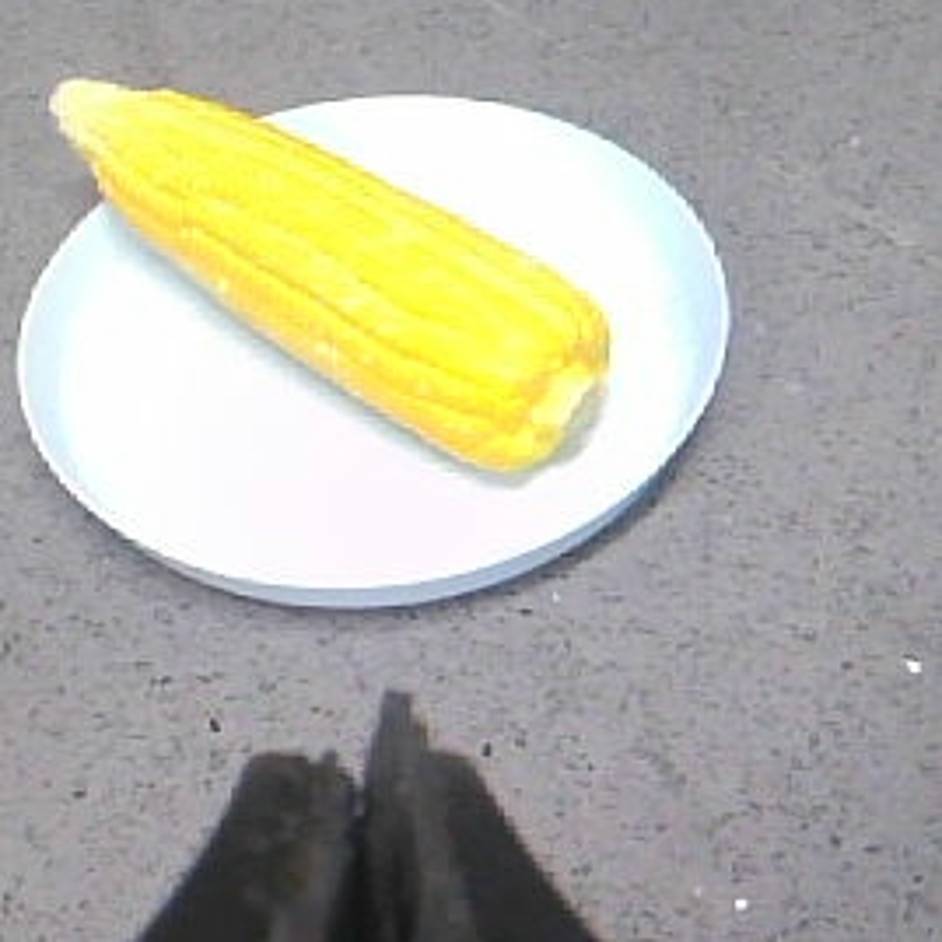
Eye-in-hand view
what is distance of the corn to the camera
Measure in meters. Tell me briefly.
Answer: Seen from the camera, the corn lies at a depth of 0.401 metres.
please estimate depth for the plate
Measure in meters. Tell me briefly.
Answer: The estimated depth of the plate from the camera is 0.438 metres.
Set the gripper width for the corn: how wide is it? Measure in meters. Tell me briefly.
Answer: A gripper closing on the corn needs an opening of about 0.047 metres.
